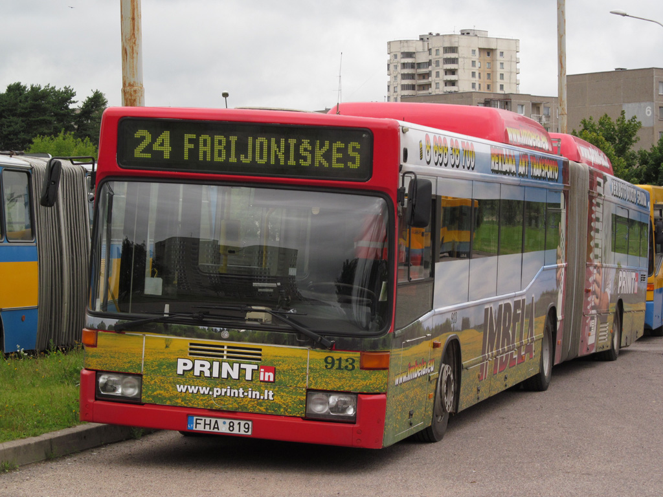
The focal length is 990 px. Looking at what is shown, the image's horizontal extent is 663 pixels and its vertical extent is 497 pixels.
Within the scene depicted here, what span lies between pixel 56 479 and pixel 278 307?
6.65ft

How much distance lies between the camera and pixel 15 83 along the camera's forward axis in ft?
249

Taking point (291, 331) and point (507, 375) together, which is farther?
point (507, 375)

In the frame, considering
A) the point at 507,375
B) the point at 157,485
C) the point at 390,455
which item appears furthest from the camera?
the point at 507,375

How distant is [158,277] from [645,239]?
49.2 ft

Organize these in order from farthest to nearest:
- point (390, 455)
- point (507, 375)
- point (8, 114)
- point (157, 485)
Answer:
1. point (8, 114)
2. point (507, 375)
3. point (390, 455)
4. point (157, 485)

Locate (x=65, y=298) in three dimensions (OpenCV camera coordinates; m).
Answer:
(-3.89, 0.72, 14.42)

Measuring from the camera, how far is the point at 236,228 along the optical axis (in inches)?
291

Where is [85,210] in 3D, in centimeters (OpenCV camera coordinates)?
(-376, -58, 1508)

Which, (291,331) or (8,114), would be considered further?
(8,114)

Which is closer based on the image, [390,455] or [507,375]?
[390,455]

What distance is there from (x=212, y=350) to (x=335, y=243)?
122 cm

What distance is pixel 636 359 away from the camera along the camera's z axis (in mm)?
17750

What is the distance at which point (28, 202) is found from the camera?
45.4 ft

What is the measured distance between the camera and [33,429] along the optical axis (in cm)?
795

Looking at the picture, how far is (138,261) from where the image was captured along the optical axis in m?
7.55

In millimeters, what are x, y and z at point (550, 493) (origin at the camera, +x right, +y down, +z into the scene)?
(1598, 1787, 7188)

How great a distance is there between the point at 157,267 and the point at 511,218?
16.3ft

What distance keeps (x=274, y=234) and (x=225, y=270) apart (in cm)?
46

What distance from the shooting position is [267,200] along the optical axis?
7.41 m

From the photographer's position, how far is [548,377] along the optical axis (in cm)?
1348

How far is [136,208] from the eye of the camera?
299 inches

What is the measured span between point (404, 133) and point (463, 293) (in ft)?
7.89
